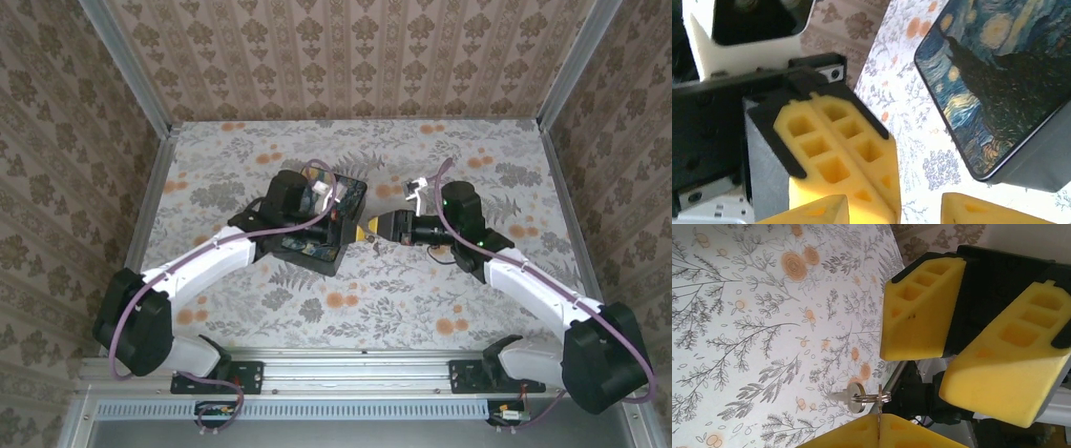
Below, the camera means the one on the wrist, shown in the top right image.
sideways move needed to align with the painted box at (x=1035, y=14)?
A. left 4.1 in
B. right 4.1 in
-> B
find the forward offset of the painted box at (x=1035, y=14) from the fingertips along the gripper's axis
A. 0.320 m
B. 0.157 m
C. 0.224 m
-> B
